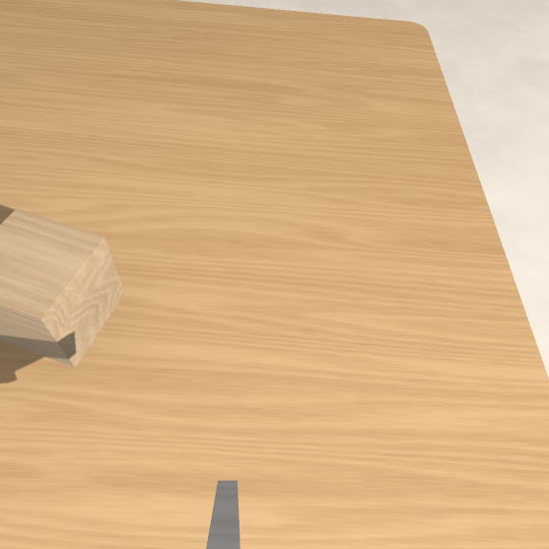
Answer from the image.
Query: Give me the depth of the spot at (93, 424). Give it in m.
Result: I'd estimate 0.162 meters.
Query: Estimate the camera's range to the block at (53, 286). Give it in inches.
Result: About 5.9 inches.
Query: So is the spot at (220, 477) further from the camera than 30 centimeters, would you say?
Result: no
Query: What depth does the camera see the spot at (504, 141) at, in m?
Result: It's about 0.283 meters away.
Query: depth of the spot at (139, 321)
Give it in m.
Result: Estimated at 0.188 meters.
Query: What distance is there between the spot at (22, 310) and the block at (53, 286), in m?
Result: It's about 0.012 meters.
